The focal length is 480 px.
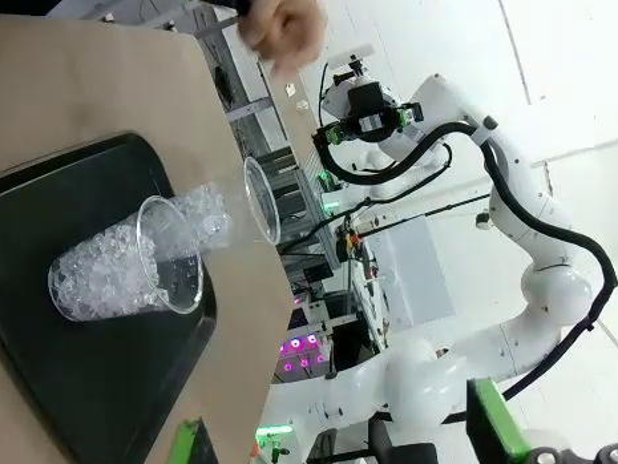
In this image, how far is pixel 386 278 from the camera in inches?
102.73

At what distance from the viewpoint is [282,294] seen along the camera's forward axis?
0.96m

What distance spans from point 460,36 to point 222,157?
309.3 cm

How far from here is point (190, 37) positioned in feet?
2.76

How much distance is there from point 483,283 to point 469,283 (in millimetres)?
121

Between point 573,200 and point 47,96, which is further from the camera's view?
point 573,200

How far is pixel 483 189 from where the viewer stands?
3.63 metres

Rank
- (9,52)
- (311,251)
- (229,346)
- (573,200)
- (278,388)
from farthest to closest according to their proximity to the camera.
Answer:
(573,200) → (311,251) → (278,388) → (229,346) → (9,52)

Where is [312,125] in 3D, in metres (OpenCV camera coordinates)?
(0.023, -0.643, 2.869)

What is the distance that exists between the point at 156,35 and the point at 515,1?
11.031 ft

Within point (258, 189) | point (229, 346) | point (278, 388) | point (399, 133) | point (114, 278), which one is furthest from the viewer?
point (278, 388)

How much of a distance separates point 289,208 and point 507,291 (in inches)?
85.95

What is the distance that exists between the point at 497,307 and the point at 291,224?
2.46 m

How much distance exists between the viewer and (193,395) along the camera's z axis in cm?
51.8

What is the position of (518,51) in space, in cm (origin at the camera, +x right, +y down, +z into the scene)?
(159.4, -140.6, 328.5)

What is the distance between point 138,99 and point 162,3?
2.47 m

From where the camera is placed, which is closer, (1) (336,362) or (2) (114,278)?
(2) (114,278)

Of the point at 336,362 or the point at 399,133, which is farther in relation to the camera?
the point at 336,362

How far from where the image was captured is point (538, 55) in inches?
128.88

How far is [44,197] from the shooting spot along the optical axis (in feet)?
1.23

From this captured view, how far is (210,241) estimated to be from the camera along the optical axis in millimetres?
468

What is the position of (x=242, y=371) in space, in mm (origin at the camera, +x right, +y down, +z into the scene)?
(-96, 199, 665)

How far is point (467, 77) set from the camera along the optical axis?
11.198 feet
